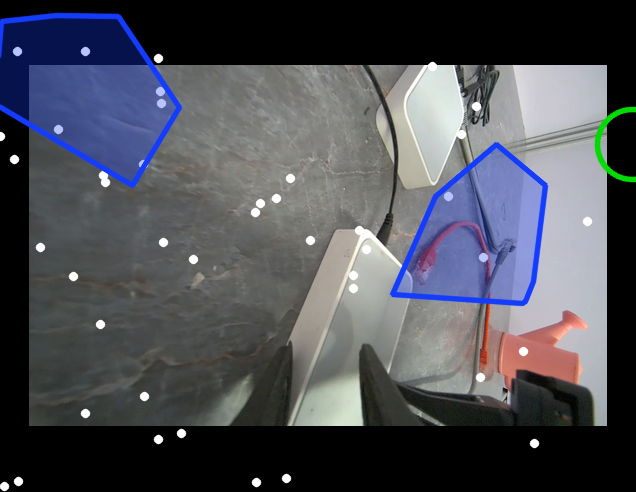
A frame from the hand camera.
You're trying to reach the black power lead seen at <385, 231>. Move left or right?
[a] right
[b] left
a

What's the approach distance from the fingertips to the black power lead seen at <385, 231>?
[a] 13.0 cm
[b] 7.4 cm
b

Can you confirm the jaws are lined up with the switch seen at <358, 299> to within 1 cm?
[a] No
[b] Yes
a

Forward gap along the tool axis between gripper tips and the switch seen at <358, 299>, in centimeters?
2.0 cm

